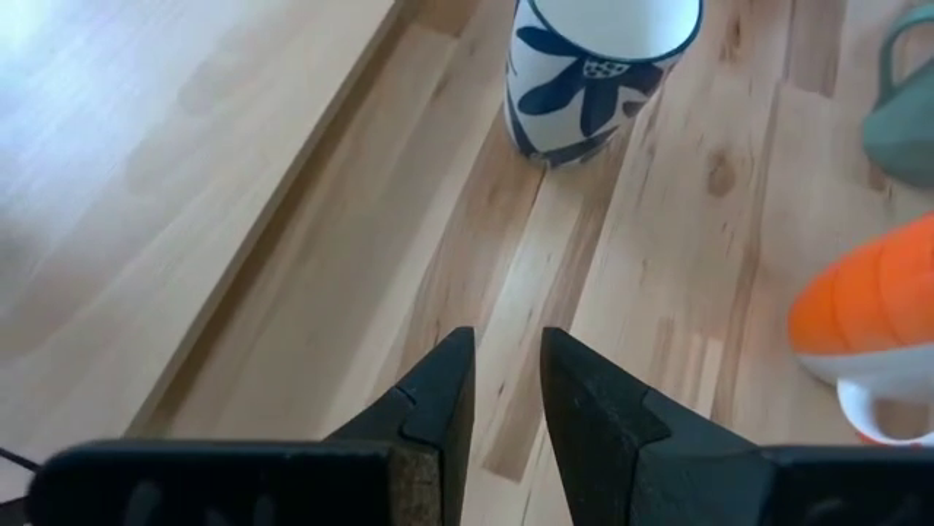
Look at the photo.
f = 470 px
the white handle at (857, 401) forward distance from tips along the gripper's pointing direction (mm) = 98
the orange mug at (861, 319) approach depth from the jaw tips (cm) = 10.0
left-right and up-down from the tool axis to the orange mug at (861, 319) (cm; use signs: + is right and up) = (+17.1, -4.1)
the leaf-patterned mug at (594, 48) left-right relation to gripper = right
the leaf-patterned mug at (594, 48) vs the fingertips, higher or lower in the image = higher
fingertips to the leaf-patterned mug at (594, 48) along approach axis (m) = 0.120
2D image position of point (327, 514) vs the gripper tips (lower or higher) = lower
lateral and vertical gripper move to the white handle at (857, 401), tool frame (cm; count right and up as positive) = (+18.0, -8.5)
